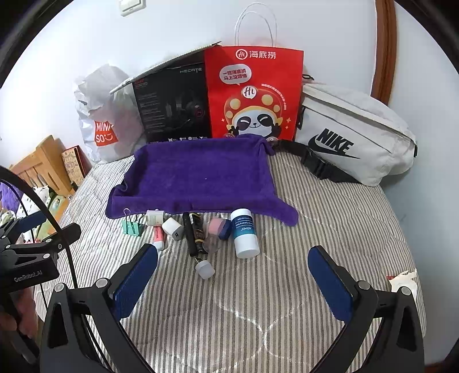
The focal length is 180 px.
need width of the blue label 3.3 centimeters
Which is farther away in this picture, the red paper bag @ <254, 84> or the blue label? the red paper bag
